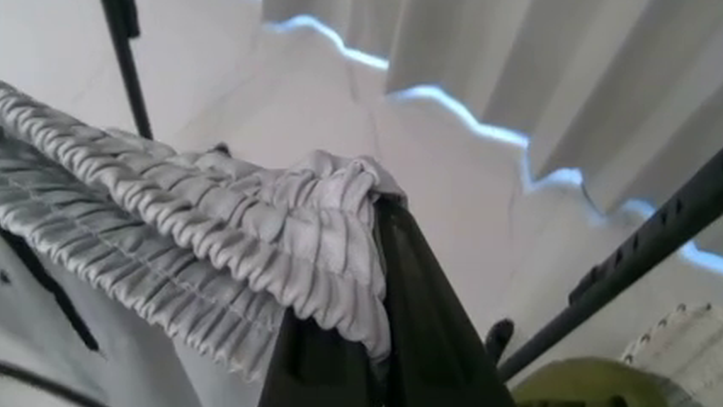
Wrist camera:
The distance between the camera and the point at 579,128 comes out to 1.21 metres.
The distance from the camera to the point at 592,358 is 0.56 metres.
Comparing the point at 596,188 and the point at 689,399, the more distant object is the point at 596,188.
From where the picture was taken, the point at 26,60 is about 1.34 metres away.
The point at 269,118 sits 1.34 metres from the camera.
